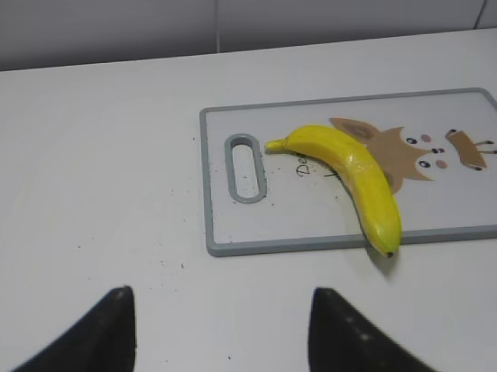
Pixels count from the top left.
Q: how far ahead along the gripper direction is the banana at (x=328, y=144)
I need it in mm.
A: 365 millimeters
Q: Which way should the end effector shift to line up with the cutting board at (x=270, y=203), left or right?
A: Right
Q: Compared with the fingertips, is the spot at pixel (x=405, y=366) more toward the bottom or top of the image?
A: Bottom
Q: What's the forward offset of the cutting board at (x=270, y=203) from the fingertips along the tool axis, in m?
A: 0.332 meters
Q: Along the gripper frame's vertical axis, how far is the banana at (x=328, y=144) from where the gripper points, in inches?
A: 1.4 inches down
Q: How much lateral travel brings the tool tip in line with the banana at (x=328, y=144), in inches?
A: 4.6 inches to the right
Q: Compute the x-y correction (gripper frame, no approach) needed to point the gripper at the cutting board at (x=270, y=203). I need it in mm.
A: 54 millimeters to the right; 89 millimeters down
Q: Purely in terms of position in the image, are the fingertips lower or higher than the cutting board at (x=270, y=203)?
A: Lower
